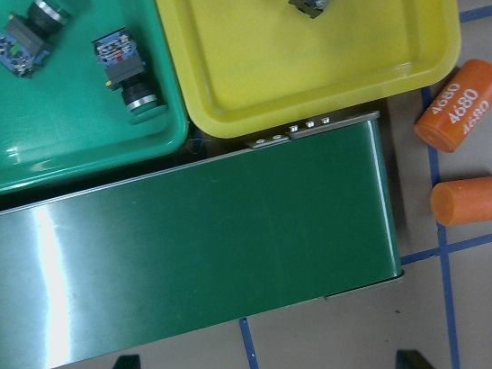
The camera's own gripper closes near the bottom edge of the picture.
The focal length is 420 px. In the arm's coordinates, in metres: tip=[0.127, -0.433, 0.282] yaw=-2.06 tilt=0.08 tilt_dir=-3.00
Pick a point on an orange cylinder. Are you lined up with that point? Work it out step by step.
Orange cylinder: at (471, 92)
Going straight down, the gripper lands at: (237, 235)
Offset right in the picture ≈ 0.223 m
Offset up in the picture ≈ 0.122 m
Picture right, in the arm's axes = (cos(yaw), sin(yaw)) = (cos(-2.06), sin(-2.06)) = (-0.470, -0.883)
Picture up, in the arm's axes = (-sin(yaw), cos(yaw)) = (0.883, -0.470)
Move = offset right × picture right + offset up × picture up = 0.223 × (-0.470, -0.883) + 0.122 × (0.883, -0.470) = (0.003, -0.254) m
Goal = tip + move = (0.127, -0.433) + (0.003, -0.254) = (0.130, -0.687) m
Length of the move = √(0.003² + (-0.254)²) = 0.254 m
Lined up (within 0.02 m)? 0.254 ≥ 0.02, so no
